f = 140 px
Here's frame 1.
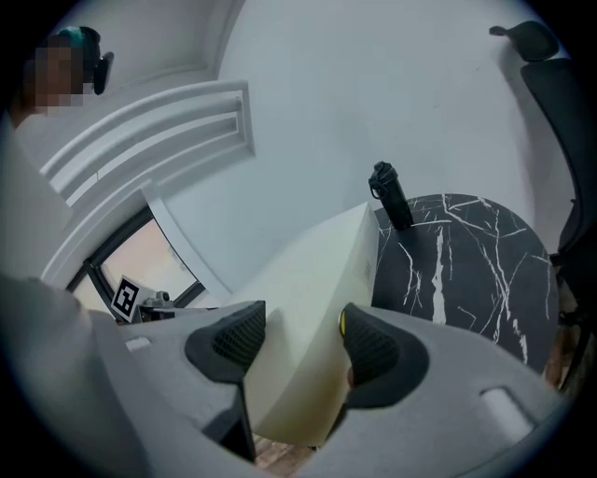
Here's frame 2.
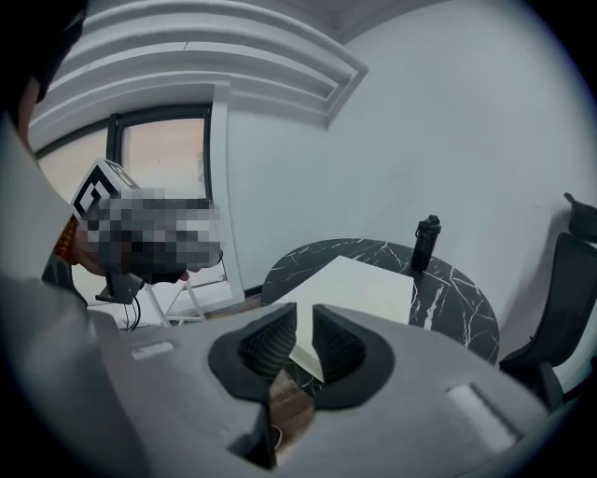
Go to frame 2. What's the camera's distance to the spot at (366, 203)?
~1088 mm

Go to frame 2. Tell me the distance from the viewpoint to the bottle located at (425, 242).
~425 mm

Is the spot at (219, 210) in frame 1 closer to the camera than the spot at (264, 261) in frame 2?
Yep

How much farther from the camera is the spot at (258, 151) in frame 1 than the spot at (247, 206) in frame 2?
184 mm

